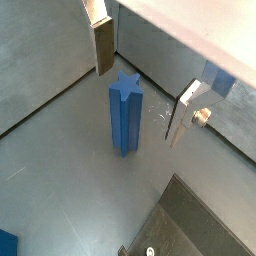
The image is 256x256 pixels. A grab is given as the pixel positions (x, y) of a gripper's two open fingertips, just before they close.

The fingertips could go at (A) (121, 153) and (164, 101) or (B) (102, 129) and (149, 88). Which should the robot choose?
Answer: B

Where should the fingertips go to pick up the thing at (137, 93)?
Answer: [[102, 107], [148, 108]]

